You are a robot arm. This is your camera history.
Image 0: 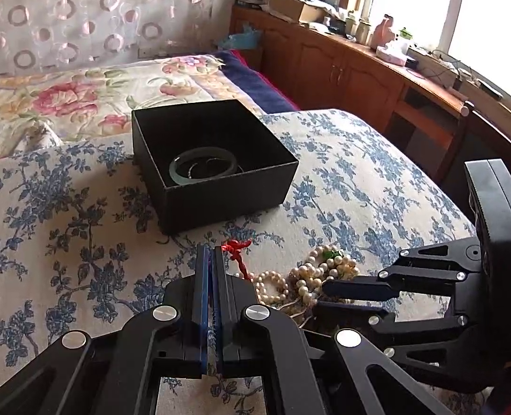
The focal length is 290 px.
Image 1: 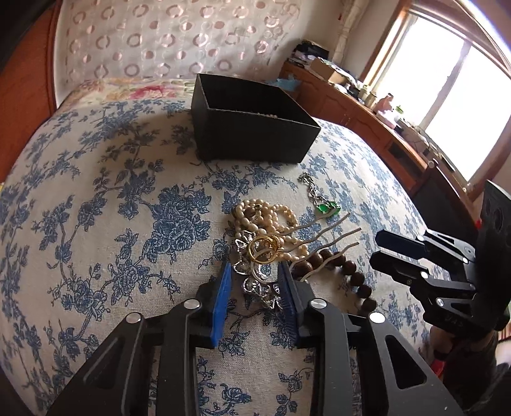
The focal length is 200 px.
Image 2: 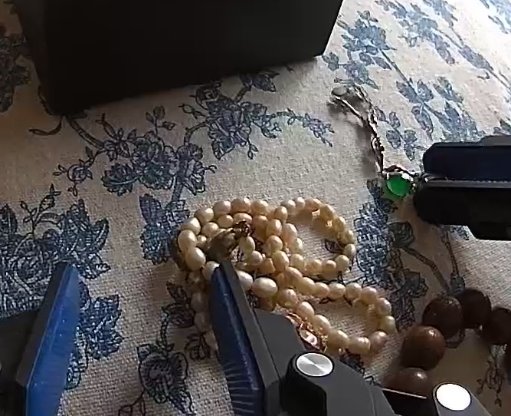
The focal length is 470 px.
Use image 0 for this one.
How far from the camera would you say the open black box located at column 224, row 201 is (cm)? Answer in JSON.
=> {"value_cm": 24.7}
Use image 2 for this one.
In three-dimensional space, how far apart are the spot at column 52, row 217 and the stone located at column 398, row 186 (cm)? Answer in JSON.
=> {"value_cm": 12.3}
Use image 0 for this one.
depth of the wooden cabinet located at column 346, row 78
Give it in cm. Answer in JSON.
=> {"value_cm": 140.8}
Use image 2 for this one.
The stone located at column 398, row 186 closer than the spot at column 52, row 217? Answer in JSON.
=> {"value": false}
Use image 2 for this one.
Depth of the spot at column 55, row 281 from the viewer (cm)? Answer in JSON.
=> {"value_cm": 10.3}
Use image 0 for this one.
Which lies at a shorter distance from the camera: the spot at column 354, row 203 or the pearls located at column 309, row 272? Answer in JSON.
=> {"value": "pearls located at column 309, row 272"}
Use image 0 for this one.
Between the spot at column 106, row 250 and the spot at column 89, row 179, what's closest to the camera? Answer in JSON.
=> {"value": "spot at column 106, row 250"}
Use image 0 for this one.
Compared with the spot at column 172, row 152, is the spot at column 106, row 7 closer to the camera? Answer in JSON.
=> {"value": false}
